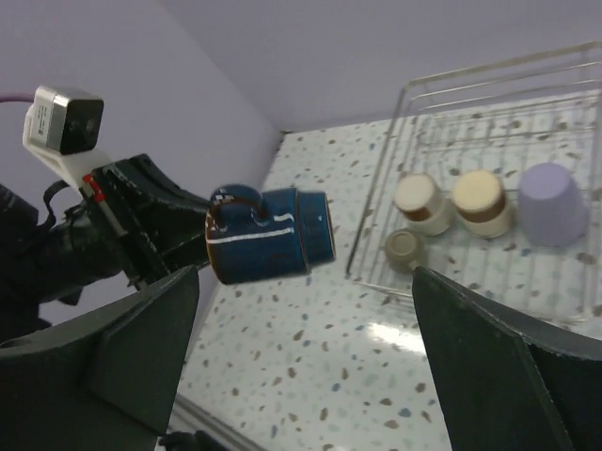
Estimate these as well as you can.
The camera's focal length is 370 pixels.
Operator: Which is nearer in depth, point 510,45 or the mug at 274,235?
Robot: the mug at 274,235
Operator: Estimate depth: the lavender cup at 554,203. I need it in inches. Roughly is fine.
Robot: around 17 in
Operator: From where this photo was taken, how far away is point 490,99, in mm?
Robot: around 683 mm
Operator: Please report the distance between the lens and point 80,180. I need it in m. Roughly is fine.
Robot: around 0.25 m
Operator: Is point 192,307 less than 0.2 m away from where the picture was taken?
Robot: yes
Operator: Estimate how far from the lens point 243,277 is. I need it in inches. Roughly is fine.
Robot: around 9 in
